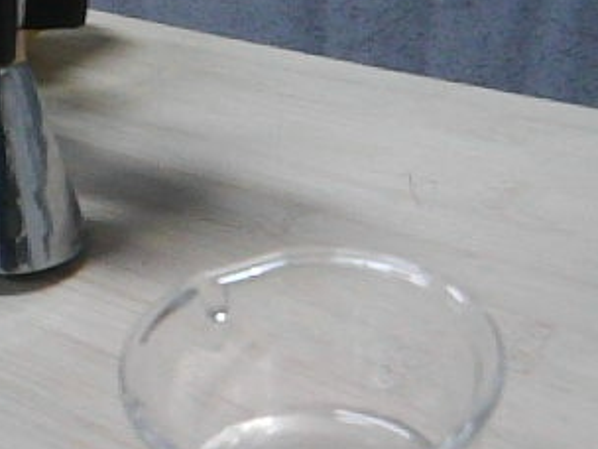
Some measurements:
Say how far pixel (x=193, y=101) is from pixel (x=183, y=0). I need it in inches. about 6 inches
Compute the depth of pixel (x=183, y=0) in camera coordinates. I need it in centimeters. about 48 centimeters
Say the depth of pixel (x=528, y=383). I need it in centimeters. about 20 centimeters
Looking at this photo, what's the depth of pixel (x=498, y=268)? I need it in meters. about 0.24 meters
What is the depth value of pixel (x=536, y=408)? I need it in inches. about 8 inches
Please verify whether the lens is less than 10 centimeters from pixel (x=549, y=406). nope
